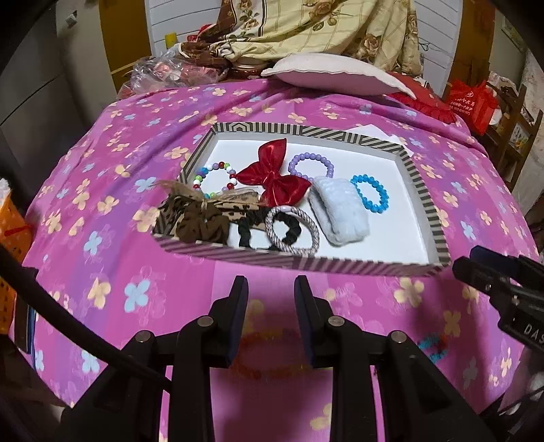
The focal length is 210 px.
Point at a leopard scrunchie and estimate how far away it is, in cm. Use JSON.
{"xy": [201, 221], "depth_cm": 17.8}
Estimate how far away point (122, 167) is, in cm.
29.2
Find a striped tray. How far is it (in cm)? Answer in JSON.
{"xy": [306, 263], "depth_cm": 19.2}
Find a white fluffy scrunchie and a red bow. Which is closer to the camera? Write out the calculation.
White fluffy scrunchie: pixel (340, 214), depth ~ 20.8 cm
Red bow: pixel (272, 177), depth ~ 25.7 cm
Depths: 20.8 < 25.7
Closer to the camera: white fluffy scrunchie
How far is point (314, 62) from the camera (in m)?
0.39
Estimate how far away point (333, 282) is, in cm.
20.3
